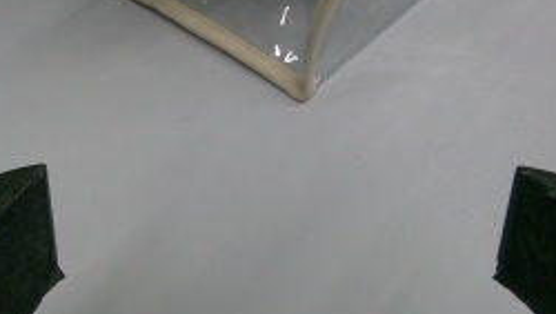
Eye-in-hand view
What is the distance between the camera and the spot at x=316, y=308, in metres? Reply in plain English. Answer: From where the picture was taken, the spot at x=316, y=308 is about 0.18 metres away.
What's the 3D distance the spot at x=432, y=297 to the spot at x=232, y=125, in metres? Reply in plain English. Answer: The estimated distance from the spot at x=232, y=125 to the spot at x=432, y=297 is 0.11 metres.
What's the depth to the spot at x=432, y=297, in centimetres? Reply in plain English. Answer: The z-distance from the camera to the spot at x=432, y=297 is 19 centimetres.
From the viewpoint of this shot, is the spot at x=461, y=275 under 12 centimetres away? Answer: No.
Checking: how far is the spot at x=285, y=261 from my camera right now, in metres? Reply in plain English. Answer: Seen from the camera, the spot at x=285, y=261 lies at a depth of 0.19 metres.
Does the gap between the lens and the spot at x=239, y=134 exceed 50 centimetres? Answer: No.
